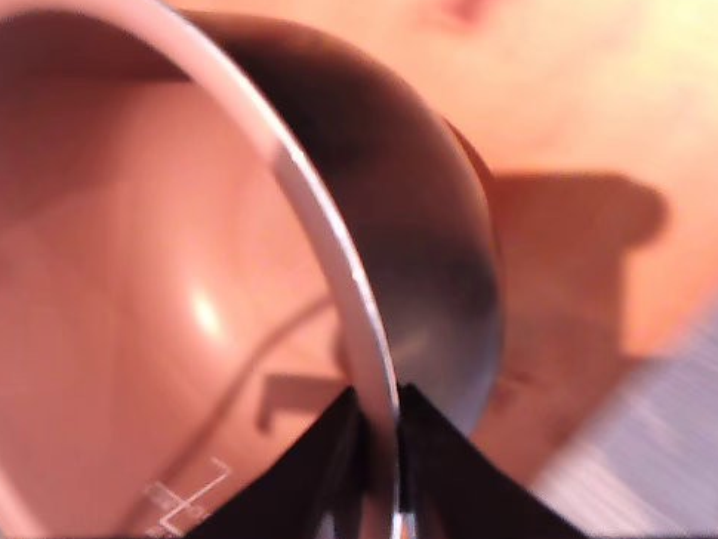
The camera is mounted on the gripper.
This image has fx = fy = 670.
(1) quick q: the spot at (x=538, y=144) farther from cam than the spot at (x=447, y=461)?
Solution: yes
(2) Find the distance between the spot at (x=616, y=11) and the camera. Reply in plain English.
Solution: Maybe 258 mm.
(3) Give the depth of the spot at (x=341, y=28) relative to the camera. Reply in plain English.
Solution: Approximately 302 mm.
(4) Where along the depth axis is the spot at (x=680, y=153), counting from the camera? Reply in plain English.
Solution: It's 263 mm away.
(5) Depth of the spot at (x=643, y=243) from the viewer? Reply in plain English.
Solution: 278 mm, roughly.
